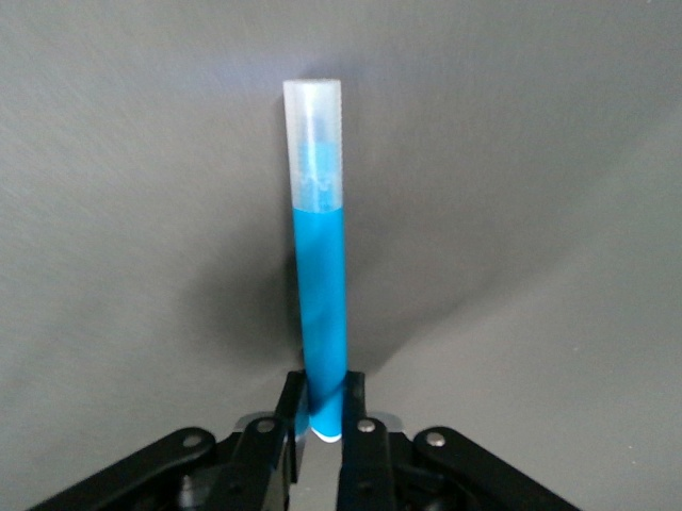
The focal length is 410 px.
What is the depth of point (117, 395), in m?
0.149
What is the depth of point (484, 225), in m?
0.159
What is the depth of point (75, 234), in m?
0.121
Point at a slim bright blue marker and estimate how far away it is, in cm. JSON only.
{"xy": [311, 100], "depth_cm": 10.6}
